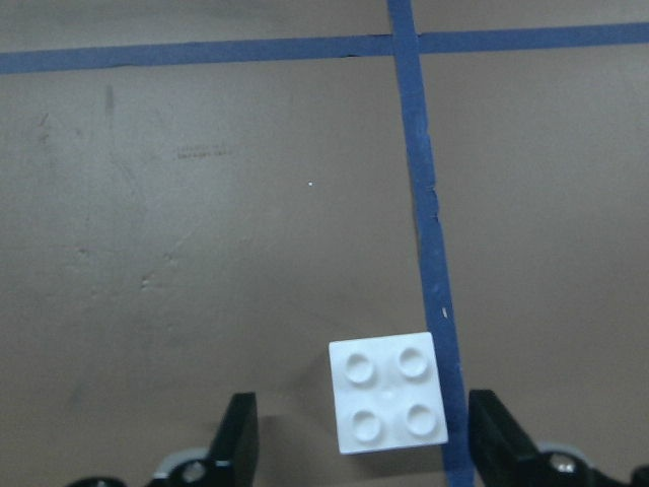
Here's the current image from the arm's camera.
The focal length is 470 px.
the spot at pixel x=115, y=207 depth estimate ... 17.5 cm
camera-to-spot at pixel x=434, y=156 distance ... 18.2 cm
lens-to-spot at pixel x=484, y=270 distance ... 17.1 cm
the spot at pixel x=182, y=326 camera depth ... 16.4 cm
